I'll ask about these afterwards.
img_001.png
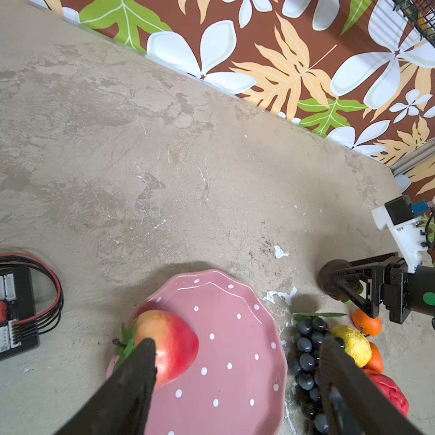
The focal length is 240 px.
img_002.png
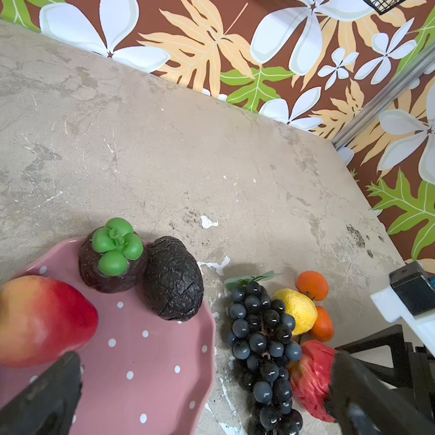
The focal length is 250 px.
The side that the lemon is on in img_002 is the right.
